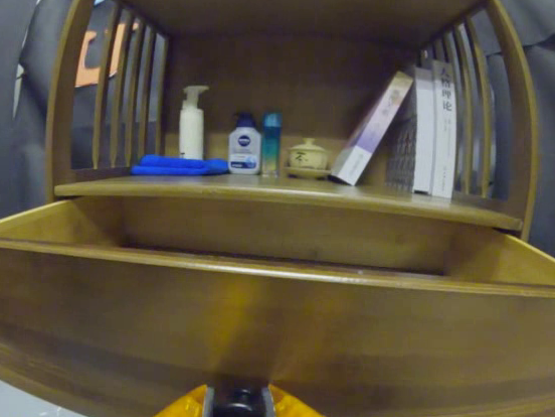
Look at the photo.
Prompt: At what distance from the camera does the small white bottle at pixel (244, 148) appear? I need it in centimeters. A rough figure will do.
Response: ~62cm

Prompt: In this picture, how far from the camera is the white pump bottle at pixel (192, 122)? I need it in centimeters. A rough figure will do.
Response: ~58cm

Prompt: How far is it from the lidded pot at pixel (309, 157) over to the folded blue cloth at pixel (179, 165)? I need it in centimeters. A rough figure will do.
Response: ~22cm

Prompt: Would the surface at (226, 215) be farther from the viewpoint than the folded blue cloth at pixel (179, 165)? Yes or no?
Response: no

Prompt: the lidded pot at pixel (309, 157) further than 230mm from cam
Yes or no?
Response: yes

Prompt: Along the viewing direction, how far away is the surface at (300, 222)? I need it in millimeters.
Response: ~428mm

